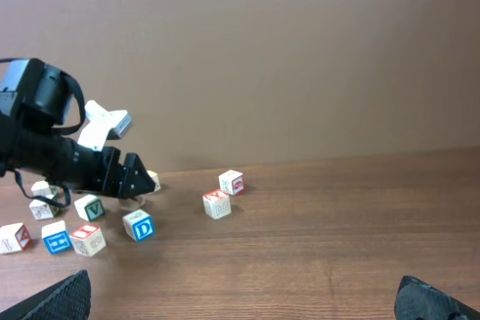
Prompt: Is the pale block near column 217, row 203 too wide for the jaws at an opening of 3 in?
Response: no

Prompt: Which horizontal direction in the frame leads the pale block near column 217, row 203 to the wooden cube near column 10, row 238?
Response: left

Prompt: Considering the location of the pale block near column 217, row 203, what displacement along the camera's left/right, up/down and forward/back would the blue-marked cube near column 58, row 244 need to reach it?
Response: right: 8.6 in, up: 2.1 in, forward: 1.2 in

